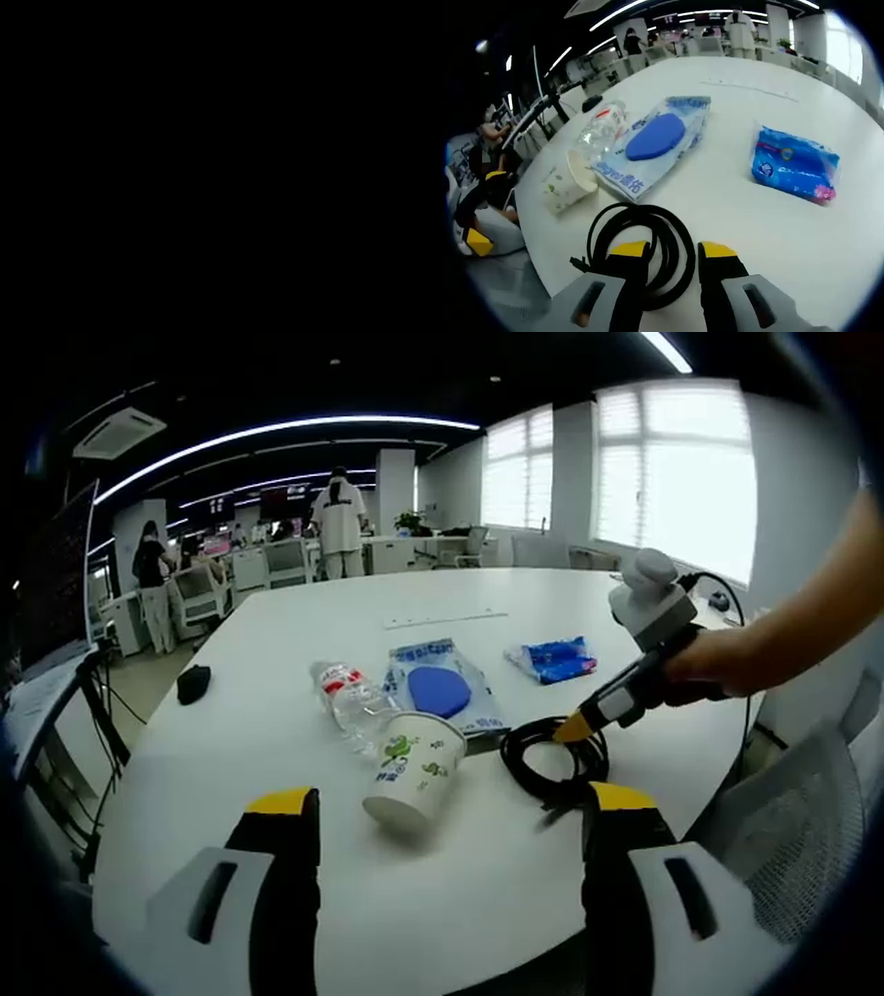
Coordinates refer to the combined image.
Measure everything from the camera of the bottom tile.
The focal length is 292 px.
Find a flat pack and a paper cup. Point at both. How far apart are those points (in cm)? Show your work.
Flat pack: pixel (443, 695), depth ≈ 35.4 cm
Paper cup: pixel (409, 771), depth ≈ 19.2 cm
Offset in the image plane ≈ 4.0 cm
Depth offset = 35.4 - 19.2 = 16.2 cm
Distance = sqrt(offset in the image plane^2 + depth offset^2) = sqrt(4.0^2 + 16.2^2) = 16.7 cm
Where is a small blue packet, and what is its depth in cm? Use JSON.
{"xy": [556, 661], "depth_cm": 44.2}
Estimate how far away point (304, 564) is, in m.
2.39
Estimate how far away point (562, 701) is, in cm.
36.6
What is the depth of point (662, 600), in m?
0.18
